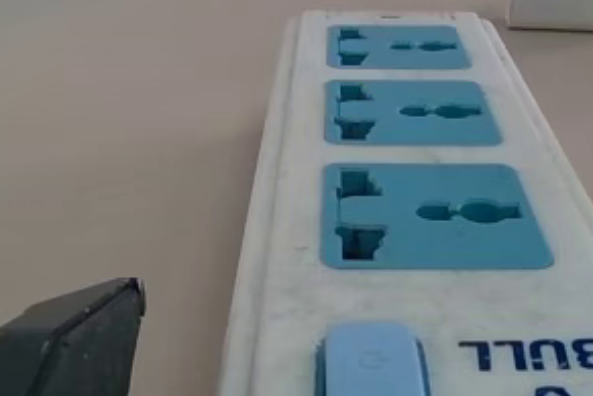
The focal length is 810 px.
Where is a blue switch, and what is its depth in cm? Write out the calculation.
Pixel: (373, 388)
Endpoints: (318, 387), (426, 387)
Size in pixels = 426 - 318 = 108 px
True size: about 1.2 cm
Depth = focal length * true size / size in pixels = 810 * 1.2 / 108 = 9.0 cm
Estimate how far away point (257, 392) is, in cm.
9.1
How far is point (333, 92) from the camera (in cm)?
17.2
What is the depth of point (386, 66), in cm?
18.6
